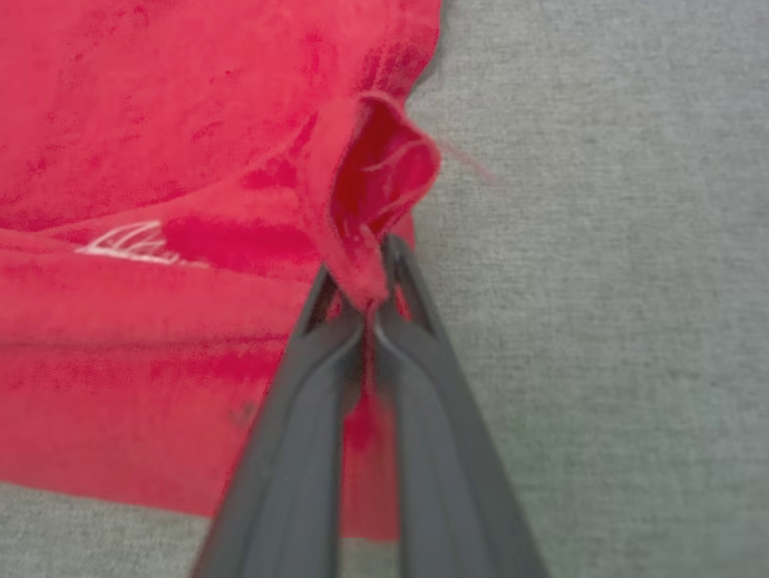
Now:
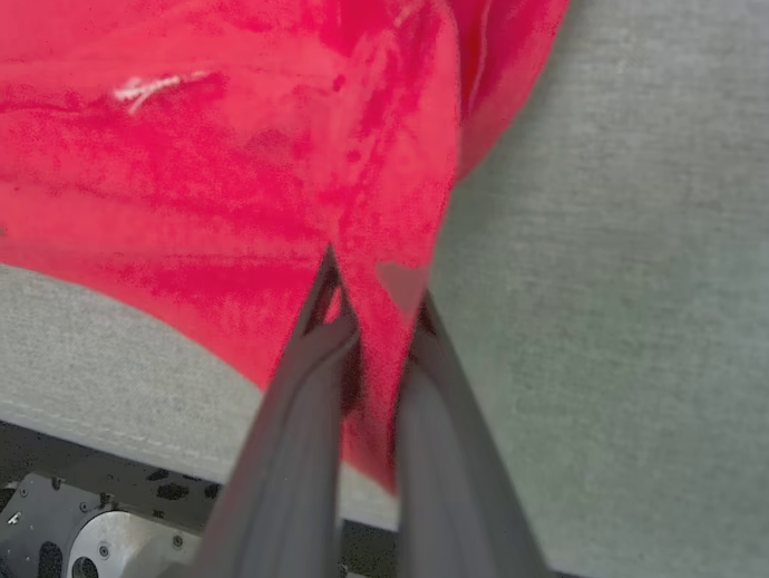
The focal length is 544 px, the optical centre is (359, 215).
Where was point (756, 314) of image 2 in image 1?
out of view
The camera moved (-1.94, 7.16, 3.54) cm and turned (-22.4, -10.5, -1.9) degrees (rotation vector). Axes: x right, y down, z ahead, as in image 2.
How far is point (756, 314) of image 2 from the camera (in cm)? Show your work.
Match in image 1: out of view, so can't triangulate
Depth ≈ 10.4 cm
